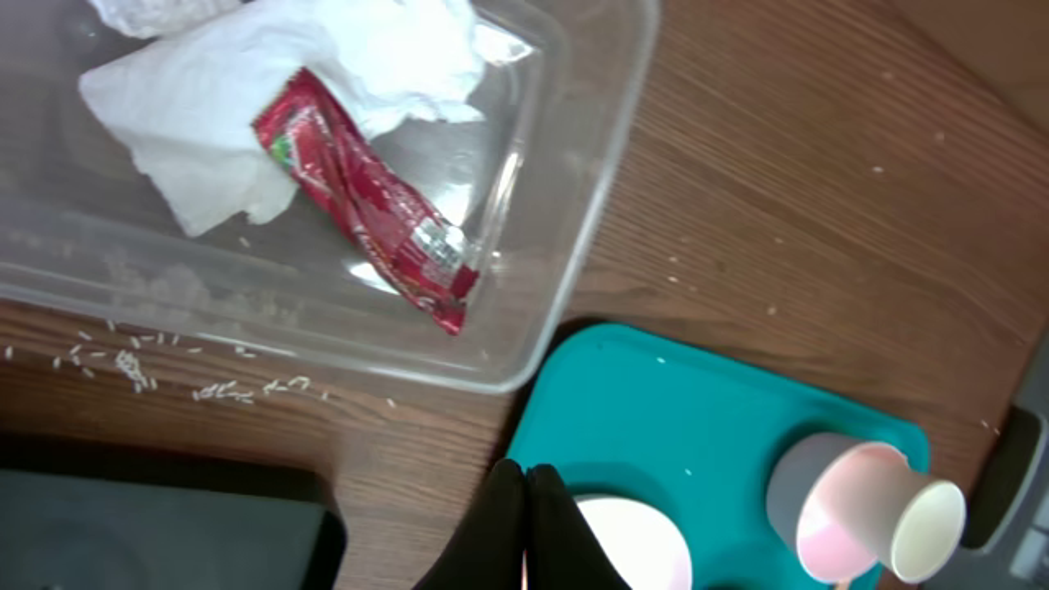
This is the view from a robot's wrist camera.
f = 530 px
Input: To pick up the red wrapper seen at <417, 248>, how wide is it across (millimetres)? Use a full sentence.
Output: Edge to edge, the red wrapper seen at <417, 248> spans 40 millimetres.
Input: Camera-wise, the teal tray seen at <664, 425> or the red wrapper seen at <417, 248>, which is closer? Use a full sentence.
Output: In the comparison between the teal tray seen at <664, 425> and the red wrapper seen at <417, 248>, the closer to the camera is the red wrapper.
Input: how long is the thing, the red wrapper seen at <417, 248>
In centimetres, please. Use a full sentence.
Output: End to end, the red wrapper seen at <417, 248> spans about 13.0 centimetres.
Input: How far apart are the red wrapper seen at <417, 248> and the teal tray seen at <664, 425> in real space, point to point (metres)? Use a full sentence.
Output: The direct distance between the red wrapper seen at <417, 248> and the teal tray seen at <664, 425> works out to 0.234 metres.
